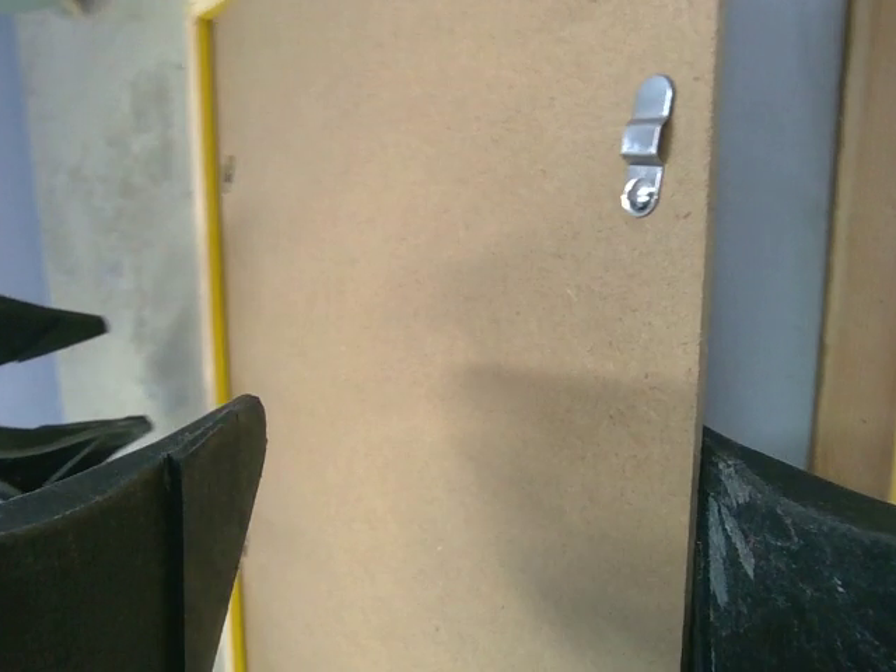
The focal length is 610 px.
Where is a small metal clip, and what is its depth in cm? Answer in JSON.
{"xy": [655, 94], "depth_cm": 12.0}
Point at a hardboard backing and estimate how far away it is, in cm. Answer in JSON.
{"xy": [466, 311], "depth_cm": 17.3}
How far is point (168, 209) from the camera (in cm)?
42.2
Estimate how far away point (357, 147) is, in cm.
21.4
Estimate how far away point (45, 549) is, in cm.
6.9
